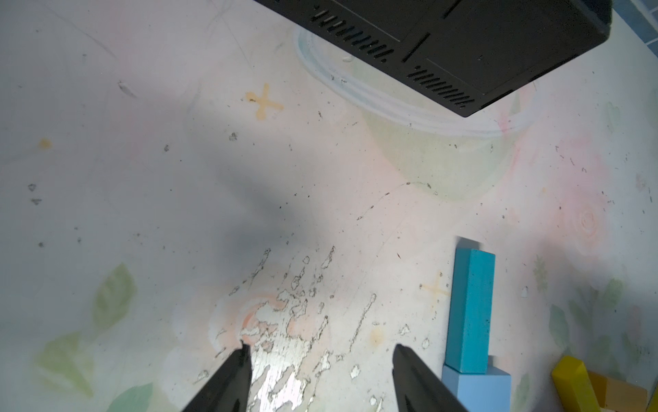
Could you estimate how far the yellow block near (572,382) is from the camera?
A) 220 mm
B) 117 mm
A
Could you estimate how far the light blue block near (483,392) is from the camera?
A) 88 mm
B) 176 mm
B
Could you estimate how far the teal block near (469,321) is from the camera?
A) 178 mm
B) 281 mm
A
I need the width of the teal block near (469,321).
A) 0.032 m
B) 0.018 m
A
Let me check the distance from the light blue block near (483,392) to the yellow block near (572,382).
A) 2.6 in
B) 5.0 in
B
